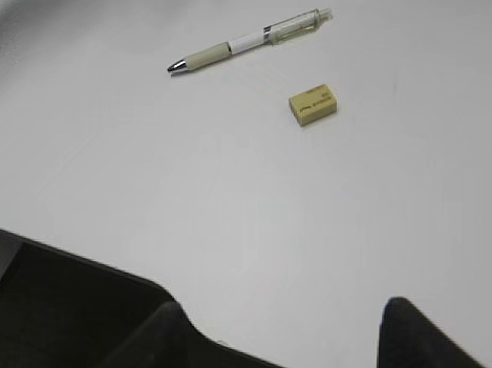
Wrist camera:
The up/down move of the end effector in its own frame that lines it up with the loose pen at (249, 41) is 1.6 inches up.
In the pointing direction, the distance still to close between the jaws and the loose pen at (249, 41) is 13.9 inches.
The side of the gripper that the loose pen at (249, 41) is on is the left.
